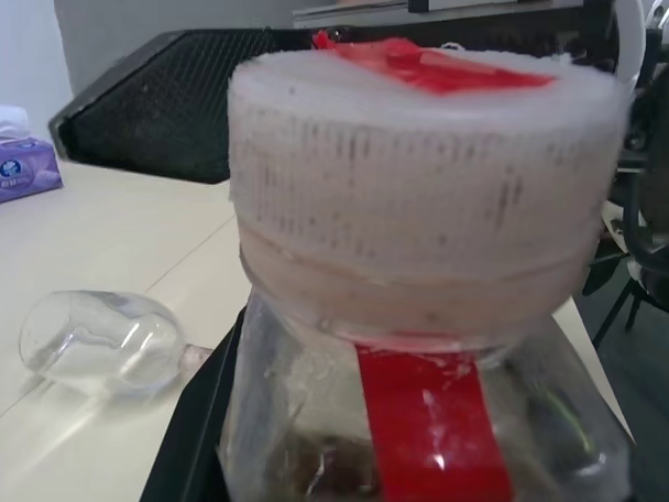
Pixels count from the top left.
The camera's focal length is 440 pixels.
(1) Measured from the camera, is pixel column 40, row 149 farther than pixel column 39, row 352? (Y/N)
Solution: Y
(2) Which is closer to the camera if you compare pixel column 1, row 480 and pixel column 543, row 138?
Solution: The nearer one is pixel column 543, row 138.
(3) How far away does pixel column 417, row 470 sit from the point where this was shot in centimeters?
Solution: 6.6 centimeters.
(4) Next, the distance between pixel column 1, row 480 and pixel column 40, row 149. (in centimeters)
Solution: approx 45.6 centimeters
(5) What's the camera's distance to pixel column 511, row 177 in centimeters?
Solution: 7.8 centimeters or so.
